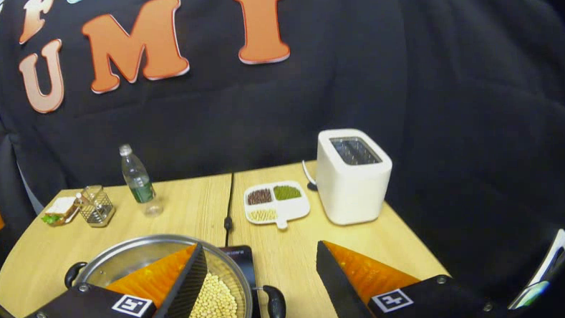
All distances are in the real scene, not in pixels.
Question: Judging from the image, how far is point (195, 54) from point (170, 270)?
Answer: 61.1 cm

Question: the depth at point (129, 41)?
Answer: 43.2 cm

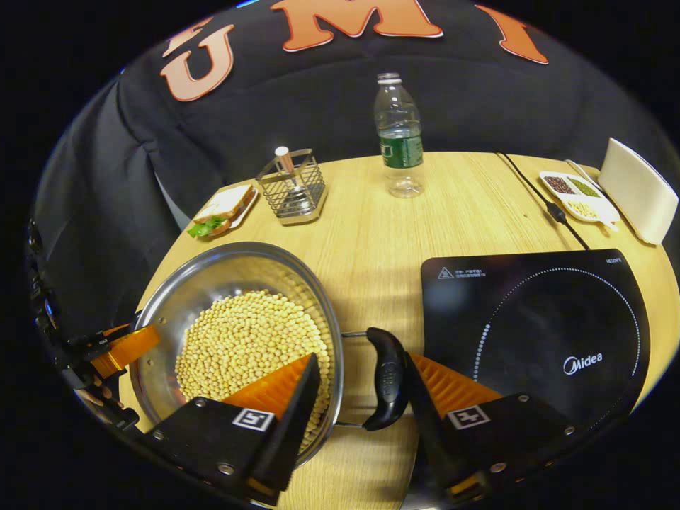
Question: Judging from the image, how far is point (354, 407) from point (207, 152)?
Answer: 66.1 cm

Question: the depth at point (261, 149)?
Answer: 50.8 cm

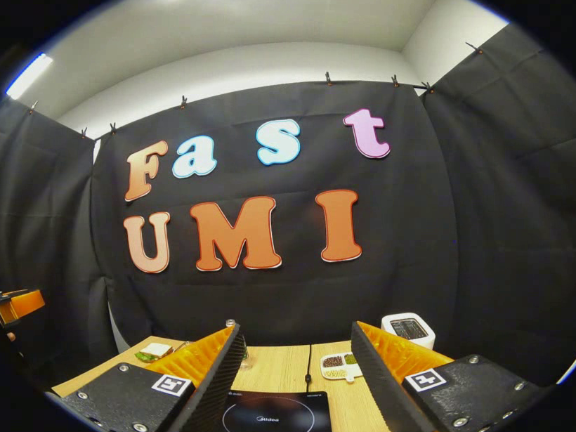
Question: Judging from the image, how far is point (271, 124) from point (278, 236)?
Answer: 55.7 cm

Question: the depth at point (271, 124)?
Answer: 92.9 cm

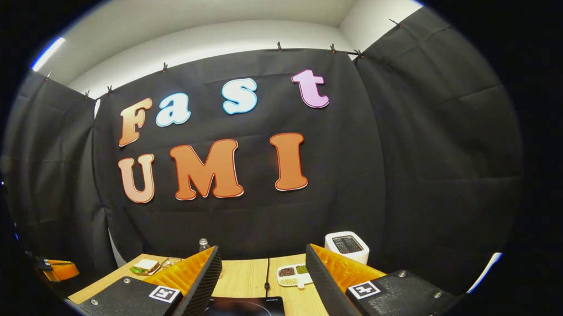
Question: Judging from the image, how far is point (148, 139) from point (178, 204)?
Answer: 44.3 cm

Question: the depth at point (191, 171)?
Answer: 78.9 cm

